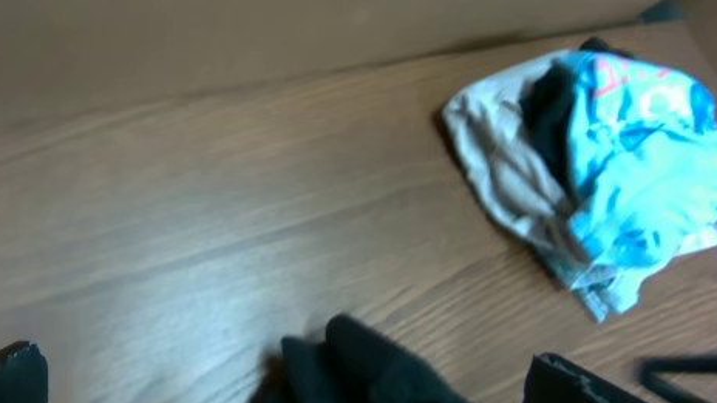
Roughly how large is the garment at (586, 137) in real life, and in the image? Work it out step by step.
Real size ≈ 24.6 cm
Endpoints: (533, 59), (671, 259)
Size in pixels = √((671 - 533)² + (259 - 59)²) = 243 px
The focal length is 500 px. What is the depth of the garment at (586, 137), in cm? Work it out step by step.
Depth = focal length × real size / size in pixels = 500 × 24.6 / 243 = 50.6 cm
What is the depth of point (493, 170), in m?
0.554
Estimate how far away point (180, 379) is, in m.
0.418
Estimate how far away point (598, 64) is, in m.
0.492
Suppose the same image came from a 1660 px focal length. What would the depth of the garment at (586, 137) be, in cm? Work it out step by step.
Depth = focal length × real size / size in pixels = 1660 × 24.6 / 243 = 168.0 cm
